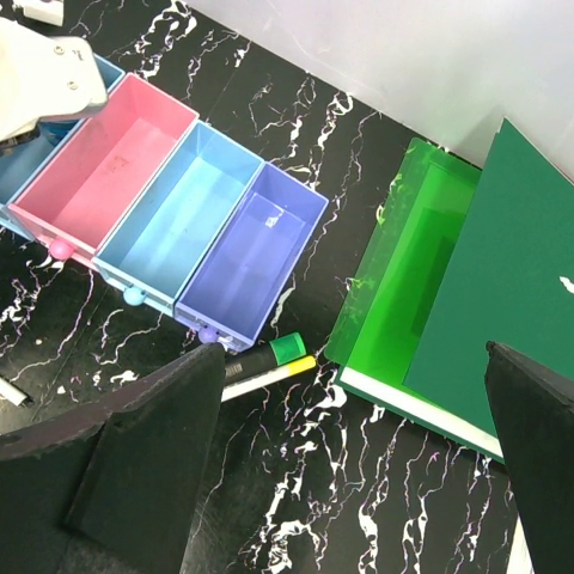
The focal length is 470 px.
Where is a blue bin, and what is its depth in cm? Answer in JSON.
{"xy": [151, 256], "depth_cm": 46.8}
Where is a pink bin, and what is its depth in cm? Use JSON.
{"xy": [79, 197], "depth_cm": 45.8}
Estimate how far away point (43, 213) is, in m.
0.423
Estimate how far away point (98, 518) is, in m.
0.078
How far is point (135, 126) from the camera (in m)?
0.492
